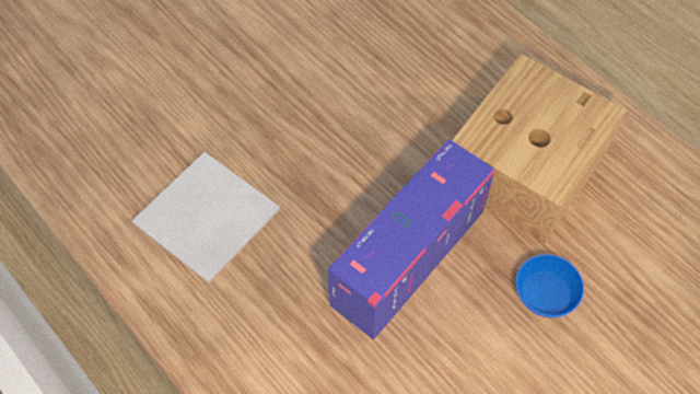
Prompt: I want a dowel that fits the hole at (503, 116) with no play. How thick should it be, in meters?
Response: 0.020 m

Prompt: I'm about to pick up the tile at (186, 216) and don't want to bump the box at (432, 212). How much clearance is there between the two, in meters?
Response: 0.111 m

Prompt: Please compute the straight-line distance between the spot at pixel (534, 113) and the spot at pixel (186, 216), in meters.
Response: 0.375 m

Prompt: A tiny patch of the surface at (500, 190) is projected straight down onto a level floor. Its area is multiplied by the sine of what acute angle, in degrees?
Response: 0 deg

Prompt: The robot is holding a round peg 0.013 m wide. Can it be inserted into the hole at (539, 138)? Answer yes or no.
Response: yes

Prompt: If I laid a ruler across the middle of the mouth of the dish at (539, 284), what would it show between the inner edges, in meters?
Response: 0.063 m

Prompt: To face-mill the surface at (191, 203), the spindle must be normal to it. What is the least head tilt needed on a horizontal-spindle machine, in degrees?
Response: 90 deg

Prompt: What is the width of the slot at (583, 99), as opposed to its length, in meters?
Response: 0.009 m

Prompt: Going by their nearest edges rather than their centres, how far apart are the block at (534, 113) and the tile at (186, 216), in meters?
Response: 0.177 m

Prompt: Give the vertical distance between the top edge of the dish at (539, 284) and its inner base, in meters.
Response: 0.020 m

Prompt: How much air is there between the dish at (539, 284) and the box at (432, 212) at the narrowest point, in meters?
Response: 0.069 m

